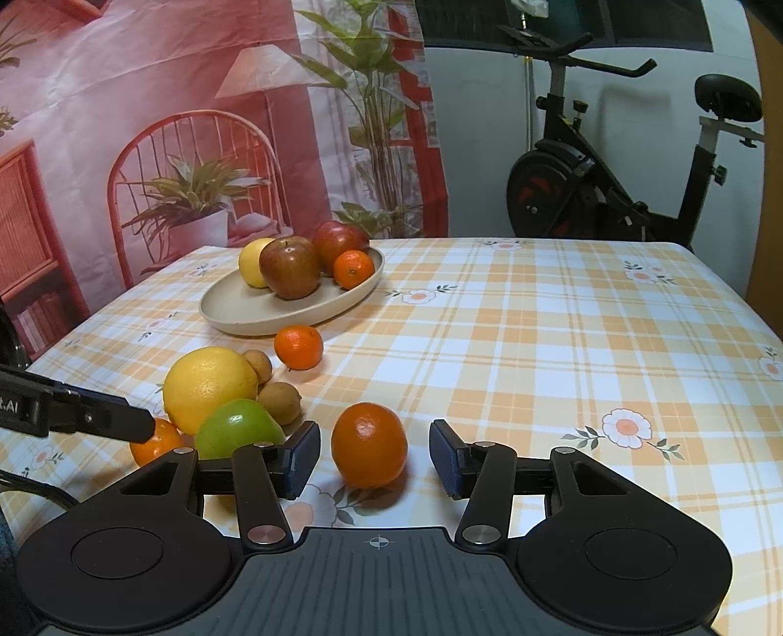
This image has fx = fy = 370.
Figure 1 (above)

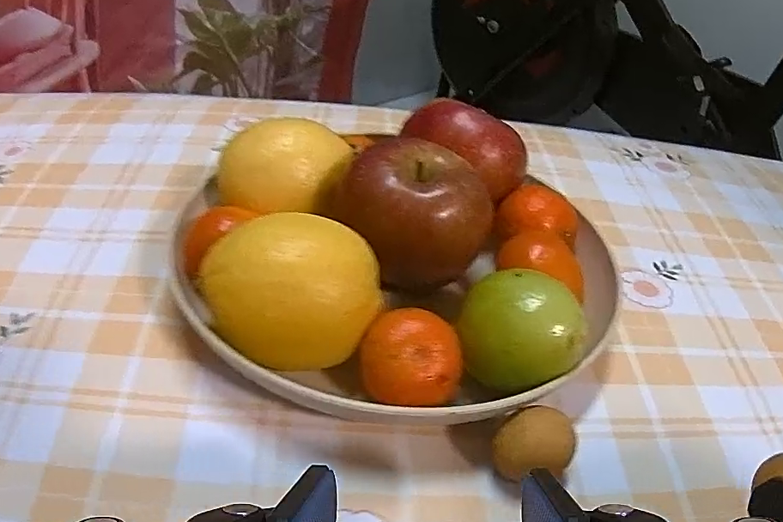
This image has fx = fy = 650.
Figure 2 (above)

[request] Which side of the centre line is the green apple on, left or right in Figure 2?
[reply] right
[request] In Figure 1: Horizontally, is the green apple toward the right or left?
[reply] left
